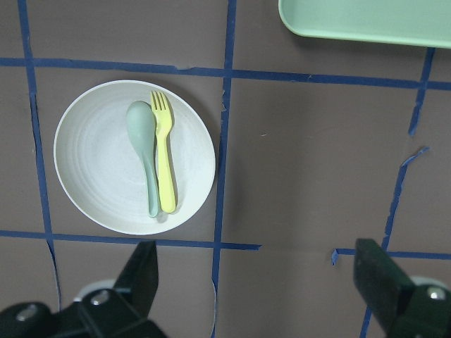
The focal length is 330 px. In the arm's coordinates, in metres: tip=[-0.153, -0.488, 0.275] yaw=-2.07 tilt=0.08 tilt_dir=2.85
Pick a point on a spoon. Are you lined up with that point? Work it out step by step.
Spoon: pixel (144, 144)
Going straight down, the gripper lands at: (241, 138)
Error right in the image ≈ -0.120 m
Error up in the image ≈ -0.003 m
Image right, in the arm's axes = (cos(yaw), sin(yaw)) = (cos(-2.07), sin(-2.07)) = (-0.479, -0.878)
Image up, in the arm's axes = (-sin(yaw), cos(yaw)) = (0.878, -0.479)
Move = error right × image right + error up × image up = -0.120 × (-0.479, -0.878) + (-0.003) × (0.878, -0.479) = (0.055, 0.107) m
New position = tip + move = (-0.153, -0.488) + (0.055, 0.107) = (-0.098, -0.381) m
Length of the move = √(0.055² + 0.107²) = 0.120 m
Lined up (within 0.02 m)? 0.120 ≥ 0.02, so no
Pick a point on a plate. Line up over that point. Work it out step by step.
Plate: pixel (99, 170)
Going straight down, the gripper lands at: (241, 138)
Error right in the image ≈ -0.186 m
Error up in the image ≈ -0.039 m
Image right, in the arm's axes = (cos(yaw), sin(yaw)) = (cos(-2.07), sin(-2.07)) = (-0.479, -0.878)
Image up, in the arm's axes = (-sin(yaw), cos(yaw)) = (0.878, -0.479)
Move = error right × image right + error up × image up = -0.186 × (-0.479, -0.878) + (-0.039) × (0.878, -0.479) = (0.055, 0.182) m
New position = tip + move = (-0.153, -0.488) + (0.055, 0.182) = (-0.098, -0.306) m
Length of the move = √(0.055² + 0.182²) = 0.190 m
Lined up to begin with (within 0.02 m)? 0.190 ≥ 0.02, so no
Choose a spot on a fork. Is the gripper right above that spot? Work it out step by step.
Fork: pixel (165, 162)
Going straight down, the gripper lands at: (241, 138)
Error right in the image ≈ -0.097 m
Error up in the image ≈ -0.028 m
Image right, in the arm's axes = (cos(yaw), sin(yaw)) = (cos(-2.07), sin(-2.07)) = (-0.479, -0.878)
Image up, in the arm's axes = (-sin(yaw), cos(yaw)) = (0.878, -0.479)
Move = error right × image right + error up × image up = -0.097 × (-0.479, -0.878) + (-0.028) × (0.878, -0.479) = (0.022, 0.099) m
New position = tip + move = (-0.153, -0.488) + (0.022, 0.099) = (-0.131, -0.389) m
Length of the move = √(0.022² + 0.099²) = 0.101 m
Lined up (within 0.02 m)? 0.101 ≥ 0.02, so no
